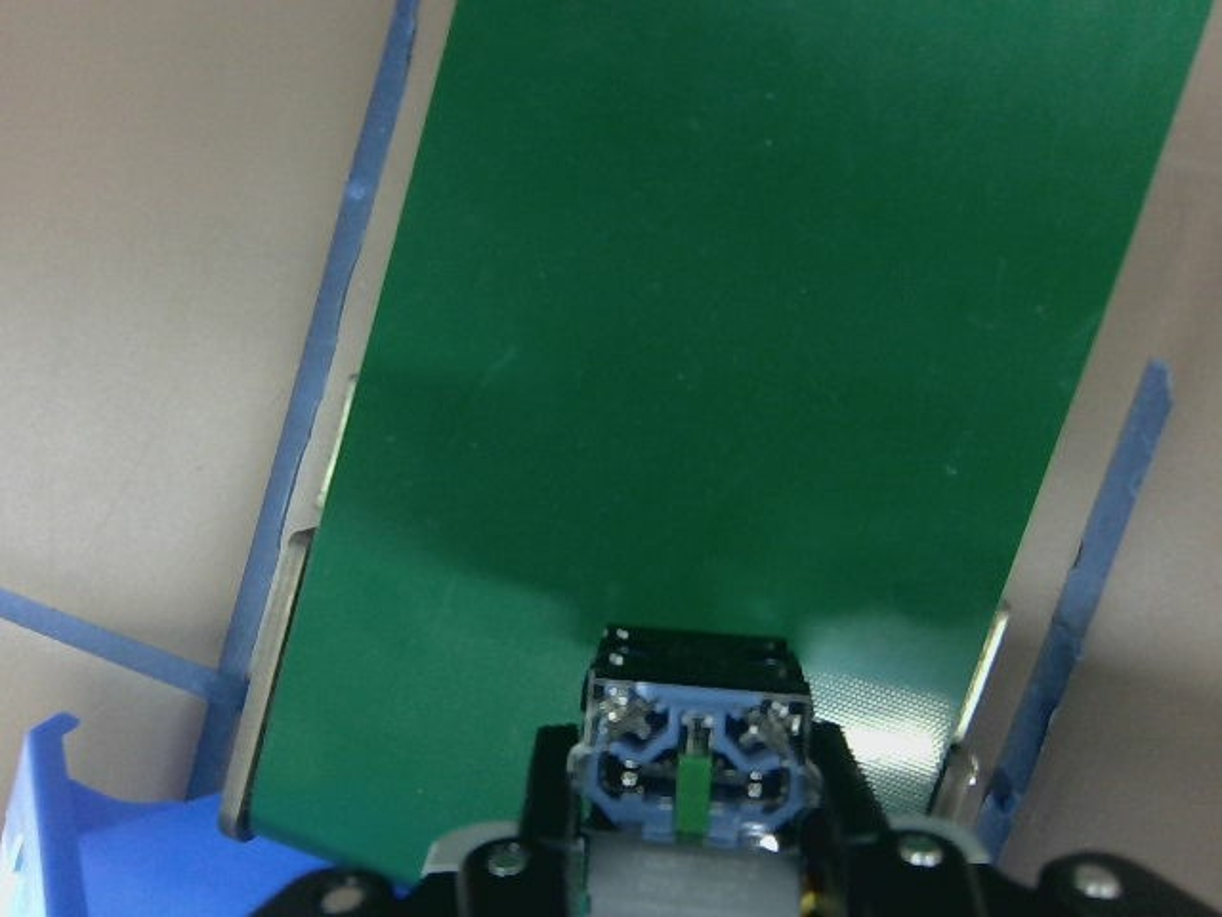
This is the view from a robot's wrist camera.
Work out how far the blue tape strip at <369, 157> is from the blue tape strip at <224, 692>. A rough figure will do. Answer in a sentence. The segment joining the blue tape strip at <369, 157> and the blue tape strip at <224, 692> has a length of 18 centimeters.
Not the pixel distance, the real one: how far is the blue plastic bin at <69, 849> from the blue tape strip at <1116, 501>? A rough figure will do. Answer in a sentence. The Euclidean distance from the blue plastic bin at <69, 849> to the blue tape strip at <1116, 501> measures 29 centimeters.
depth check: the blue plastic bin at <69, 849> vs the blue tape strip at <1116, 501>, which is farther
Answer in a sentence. As for the blue plastic bin at <69, 849> and the blue tape strip at <1116, 501>, the farther away is the blue tape strip.
